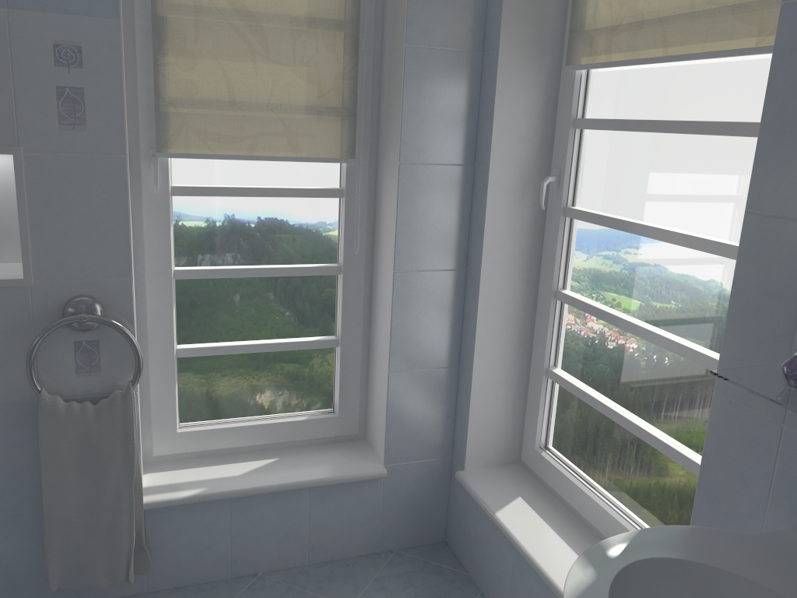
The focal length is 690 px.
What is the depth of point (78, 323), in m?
1.851
